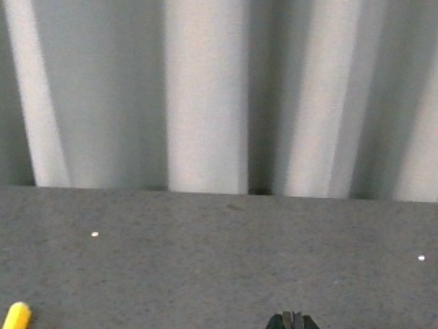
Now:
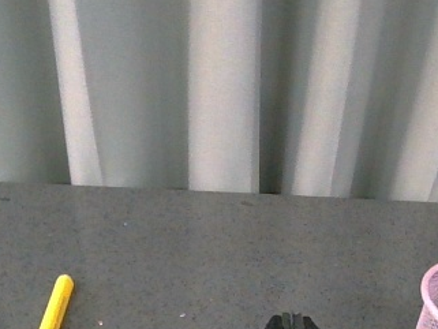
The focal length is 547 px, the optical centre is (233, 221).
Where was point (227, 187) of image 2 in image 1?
[211, 187]
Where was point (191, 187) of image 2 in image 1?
[171, 188]
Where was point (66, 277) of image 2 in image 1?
[21, 305]
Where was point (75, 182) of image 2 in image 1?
[40, 183]
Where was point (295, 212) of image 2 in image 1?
[288, 217]
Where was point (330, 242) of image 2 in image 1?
[329, 253]
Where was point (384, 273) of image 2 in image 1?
[390, 292]
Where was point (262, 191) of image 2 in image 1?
[251, 191]
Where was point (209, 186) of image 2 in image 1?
[191, 186]
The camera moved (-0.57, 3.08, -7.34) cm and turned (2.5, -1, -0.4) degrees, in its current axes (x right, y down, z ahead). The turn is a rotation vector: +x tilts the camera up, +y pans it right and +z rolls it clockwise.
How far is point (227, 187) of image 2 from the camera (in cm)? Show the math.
Match in image 1: (211, 187)
Lens distortion: small
With the camera's turn undone = (211, 187) rotated by (-2.5, 1, 0.4) degrees = (221, 211)
Disparity in y = 211 - 187 = 24 px
Pixels from centre = 211 - 221 = -10 px
Depth = (focal length × move down - pixels from centre × move ahead) / disparity = (547 × 3.08 - (-10) × (-7.34)) / 24 = (1684.76 - 73.4) / 24 = 1611.36 / 24 = 67.1 cm
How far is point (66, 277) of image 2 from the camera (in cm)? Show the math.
Match in image 1: (21, 305)
Lens distortion: small
With the camera's turn undone = (21, 305) rotated by (-2.5, 1, 0.4) degrees = (30, 328)
Disparity in y = 328 - 277 = 51 px
Pixels from centre = 328 - 221 = 107 px
Depth = (focal length × move down - pixels from centre × move ahead) / disparity = (547 × 3.08 - 107 × (-7.34)) / 51 = (1684.76 - (-785.38)) / 51 = 2470.14 / 51 = 48.4 cm
